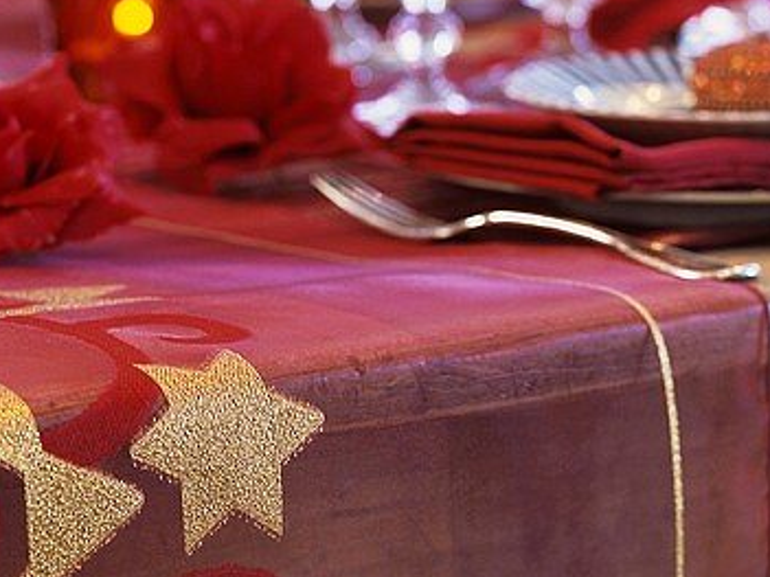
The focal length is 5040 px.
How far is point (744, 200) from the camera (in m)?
1.774
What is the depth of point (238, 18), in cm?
190.7
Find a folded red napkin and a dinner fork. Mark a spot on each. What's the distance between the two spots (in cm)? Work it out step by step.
Folded red napkin: at (746, 159), depth ≈ 178.6 cm
Dinner fork: at (474, 224), depth ≈ 177.6 cm
Offset in the image plane ≈ 10.0 cm
Depth offset = 178.6 - 177.6 = 1.0 cm
Distance = √(offset in the image plane² + depth offset²) = √(10.0² + 1.0²) = 10.0 cm
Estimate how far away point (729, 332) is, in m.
1.685
